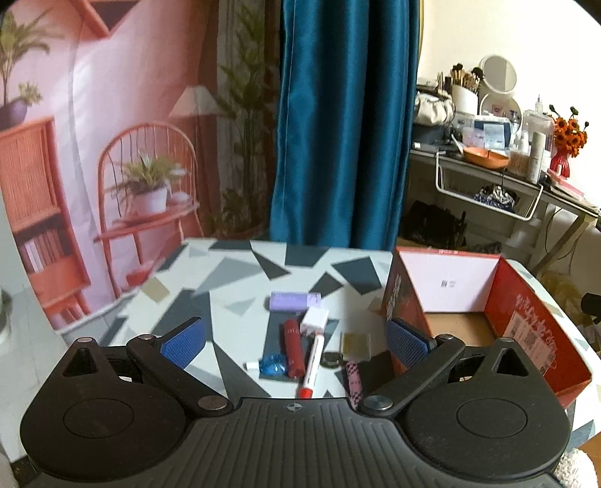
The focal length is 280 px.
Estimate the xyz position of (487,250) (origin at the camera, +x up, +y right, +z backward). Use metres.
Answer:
(0.015, 0.861, -1.055)

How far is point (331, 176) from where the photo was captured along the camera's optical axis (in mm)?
605

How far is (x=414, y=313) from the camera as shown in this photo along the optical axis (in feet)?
1.011

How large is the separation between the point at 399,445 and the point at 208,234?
1.192m

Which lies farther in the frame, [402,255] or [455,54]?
[455,54]

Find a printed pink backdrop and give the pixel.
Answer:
[112,150]

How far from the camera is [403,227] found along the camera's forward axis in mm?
1087

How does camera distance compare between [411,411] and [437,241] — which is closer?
[411,411]

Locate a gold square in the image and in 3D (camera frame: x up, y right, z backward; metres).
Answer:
[355, 345], at (-0.138, 0.090, -0.404)

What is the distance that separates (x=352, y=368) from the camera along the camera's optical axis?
13.70 inches

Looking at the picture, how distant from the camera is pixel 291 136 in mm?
559

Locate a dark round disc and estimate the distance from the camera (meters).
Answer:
[332, 360], 0.369 meters

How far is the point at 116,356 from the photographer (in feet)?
0.261

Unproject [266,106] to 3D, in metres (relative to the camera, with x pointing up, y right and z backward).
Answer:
(0.685, -0.138, -1.172)

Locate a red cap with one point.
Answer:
(306, 393)

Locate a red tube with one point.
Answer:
(293, 348)

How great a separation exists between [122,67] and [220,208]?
0.720m

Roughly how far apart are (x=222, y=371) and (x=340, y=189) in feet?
1.490

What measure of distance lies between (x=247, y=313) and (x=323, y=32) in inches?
22.39

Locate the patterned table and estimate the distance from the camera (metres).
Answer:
(225, 277), 0.549 metres

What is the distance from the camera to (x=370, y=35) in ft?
1.599

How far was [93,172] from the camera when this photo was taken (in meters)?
0.676

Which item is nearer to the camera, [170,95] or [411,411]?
[411,411]
